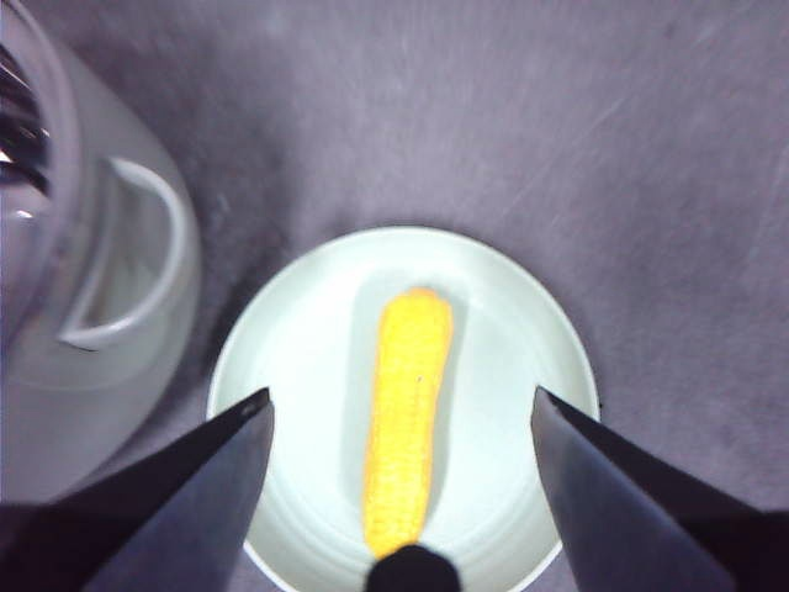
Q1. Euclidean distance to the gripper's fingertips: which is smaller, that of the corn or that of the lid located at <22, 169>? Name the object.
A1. The corn.

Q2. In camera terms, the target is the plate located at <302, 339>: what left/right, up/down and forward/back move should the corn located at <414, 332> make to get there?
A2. 6.3 centimeters left / 0.7 centimeters down / 3.5 centimeters forward.

